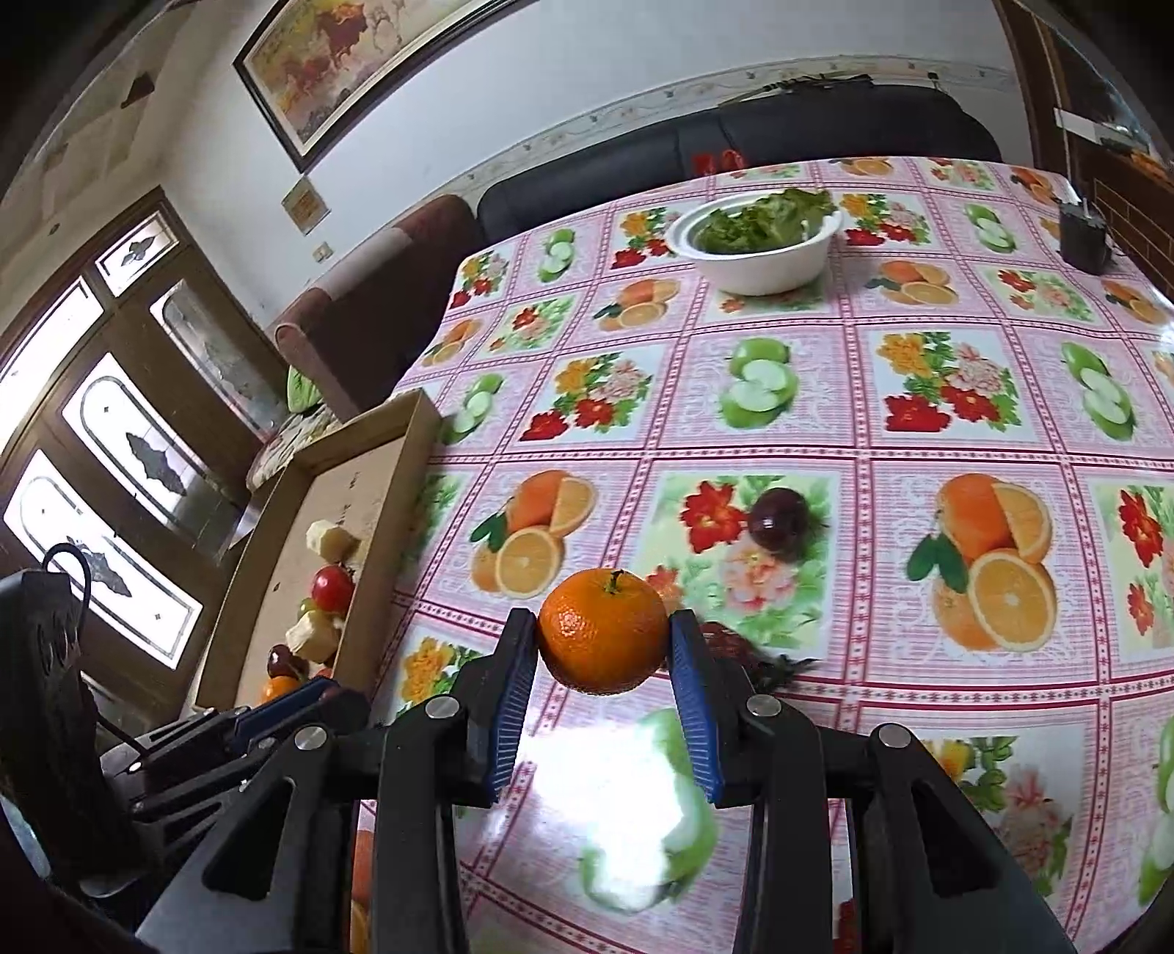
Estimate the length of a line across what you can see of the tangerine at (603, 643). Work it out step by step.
Physical size ≈ 3.4 cm
Edges: (603, 568), (603, 696)
Size in pixels = 696 - 568 = 128 px
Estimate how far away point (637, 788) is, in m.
0.15
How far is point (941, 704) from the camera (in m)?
0.12
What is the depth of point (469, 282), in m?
0.55
